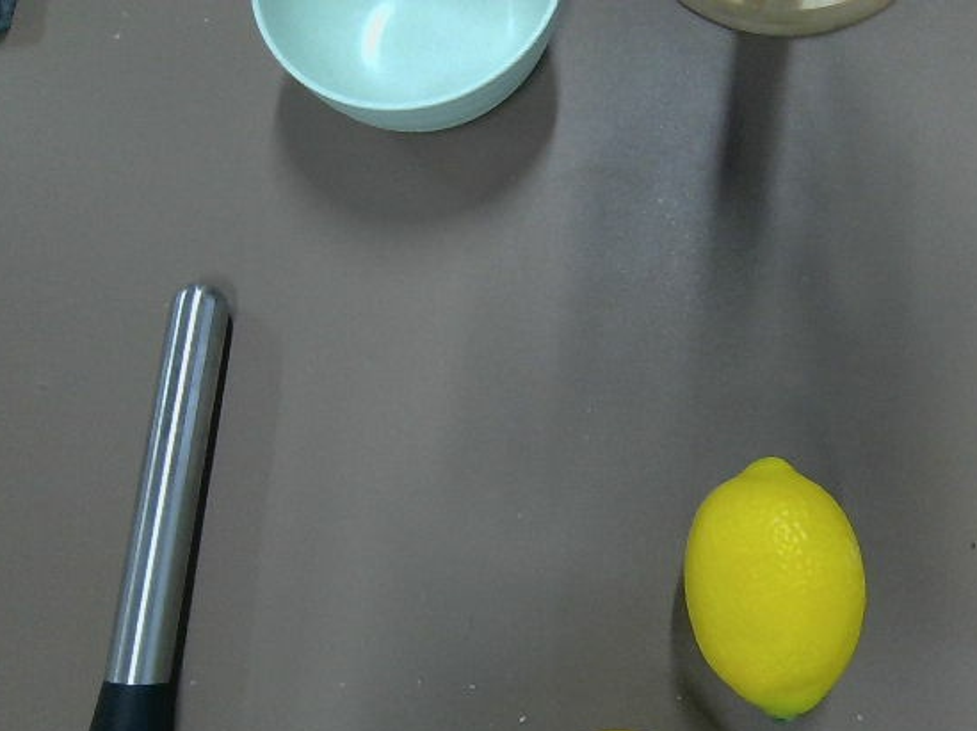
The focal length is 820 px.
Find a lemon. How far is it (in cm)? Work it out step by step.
Position in the image: (773, 561)
Opposite edges: (712, 667), (835, 504)
Size in pixels = sqrt((835 - 712)^2 + (667 - 504)^2) = 204 px
Actual size ≈ 7.3 cm
Distance from the camera = focal length * actual size / size in pixels = 820 * 7.3 / 204 = 29.3 cm
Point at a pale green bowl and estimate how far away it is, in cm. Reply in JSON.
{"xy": [397, 63], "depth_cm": 39.2}
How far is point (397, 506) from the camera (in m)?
0.359
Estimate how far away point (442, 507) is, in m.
0.357
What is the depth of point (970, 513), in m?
0.338
